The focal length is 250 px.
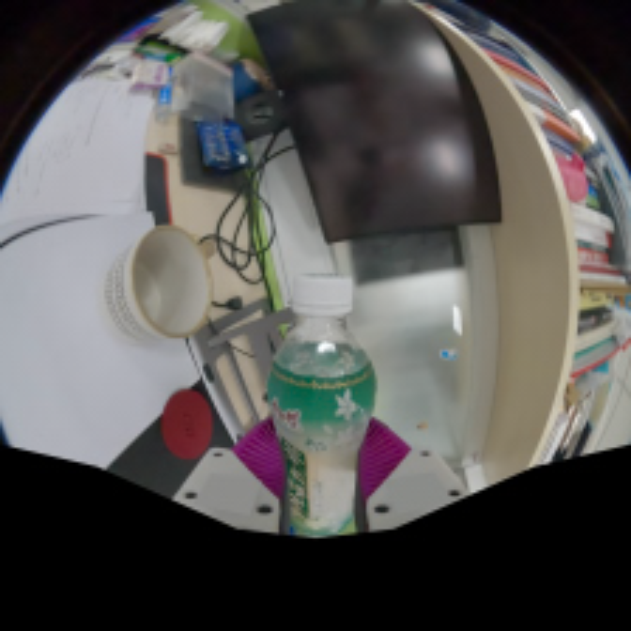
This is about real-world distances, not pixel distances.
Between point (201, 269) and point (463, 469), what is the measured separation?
2.575 ft

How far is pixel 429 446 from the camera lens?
0.532m

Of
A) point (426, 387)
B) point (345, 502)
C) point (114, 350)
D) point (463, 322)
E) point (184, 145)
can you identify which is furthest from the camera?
point (426, 387)

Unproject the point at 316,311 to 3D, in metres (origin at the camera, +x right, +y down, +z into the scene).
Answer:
(0.000, -0.001, 0.104)

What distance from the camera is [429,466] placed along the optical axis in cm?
8.0

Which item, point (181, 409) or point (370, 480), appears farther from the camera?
point (181, 409)

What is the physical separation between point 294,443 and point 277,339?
0.327m

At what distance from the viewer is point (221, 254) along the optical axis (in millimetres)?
354

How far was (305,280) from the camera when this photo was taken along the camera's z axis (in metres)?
0.103

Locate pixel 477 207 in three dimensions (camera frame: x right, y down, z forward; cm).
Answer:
(25.9, -17.3, 30.3)

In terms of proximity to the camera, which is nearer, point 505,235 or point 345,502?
point 345,502

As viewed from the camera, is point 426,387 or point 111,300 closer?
point 111,300

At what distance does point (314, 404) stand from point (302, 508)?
0.282ft

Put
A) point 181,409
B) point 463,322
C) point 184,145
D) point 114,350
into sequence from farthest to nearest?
point 463,322, point 184,145, point 181,409, point 114,350

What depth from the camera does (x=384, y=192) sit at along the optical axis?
332 mm

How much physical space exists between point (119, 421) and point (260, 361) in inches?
9.19

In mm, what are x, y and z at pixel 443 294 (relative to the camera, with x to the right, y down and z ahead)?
(250, -40, 438)

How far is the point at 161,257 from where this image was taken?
18.9 centimetres

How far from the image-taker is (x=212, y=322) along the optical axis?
0.316m

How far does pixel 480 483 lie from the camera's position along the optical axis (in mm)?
428

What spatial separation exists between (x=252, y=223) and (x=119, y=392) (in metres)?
0.376

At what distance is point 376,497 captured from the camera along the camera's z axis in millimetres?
66

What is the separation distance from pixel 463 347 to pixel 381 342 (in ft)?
0.597
